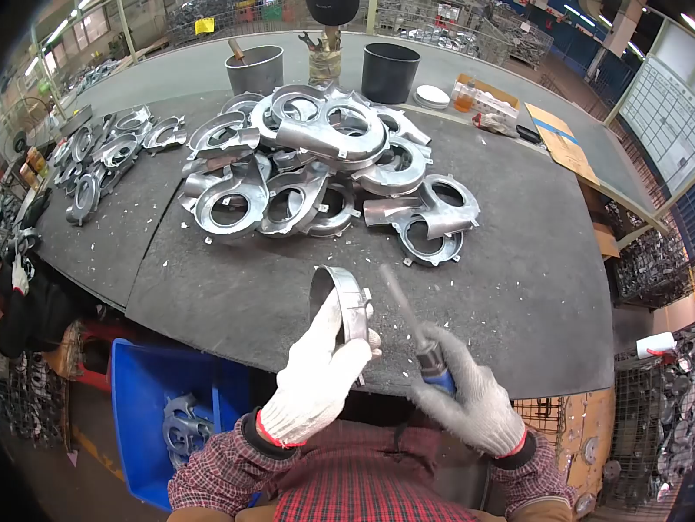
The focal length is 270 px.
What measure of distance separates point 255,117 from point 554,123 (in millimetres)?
1255

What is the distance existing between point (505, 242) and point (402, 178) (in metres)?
0.298

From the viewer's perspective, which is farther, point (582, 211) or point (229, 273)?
point (582, 211)

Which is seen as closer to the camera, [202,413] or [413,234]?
[413,234]

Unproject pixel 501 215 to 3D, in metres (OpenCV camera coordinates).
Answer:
(0.382, -0.114, 0.581)

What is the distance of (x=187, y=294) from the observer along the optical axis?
18.28 inches

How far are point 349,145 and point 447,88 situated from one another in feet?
2.445

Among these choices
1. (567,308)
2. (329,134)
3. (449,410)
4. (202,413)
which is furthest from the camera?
(202,413)

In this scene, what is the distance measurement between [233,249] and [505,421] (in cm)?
53.4

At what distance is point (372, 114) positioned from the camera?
48.1 centimetres

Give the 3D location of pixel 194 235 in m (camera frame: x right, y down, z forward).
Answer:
(-0.338, -0.055, 0.520)

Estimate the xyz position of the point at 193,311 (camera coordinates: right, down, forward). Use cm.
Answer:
(-29.6, 9.6, 44.7)

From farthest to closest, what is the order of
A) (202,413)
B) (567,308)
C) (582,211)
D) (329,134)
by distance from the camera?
(202,413)
(582,211)
(567,308)
(329,134)

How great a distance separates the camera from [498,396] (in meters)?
0.222

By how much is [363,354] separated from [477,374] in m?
0.119

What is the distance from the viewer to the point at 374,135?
0.467m

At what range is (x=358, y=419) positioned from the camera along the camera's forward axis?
51.0cm

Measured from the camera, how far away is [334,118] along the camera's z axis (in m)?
0.520

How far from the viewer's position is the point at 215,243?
51.2cm

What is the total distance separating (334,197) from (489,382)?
456 mm

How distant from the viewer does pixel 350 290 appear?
0.282 metres

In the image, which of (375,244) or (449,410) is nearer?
(449,410)

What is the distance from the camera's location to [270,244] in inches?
20.44
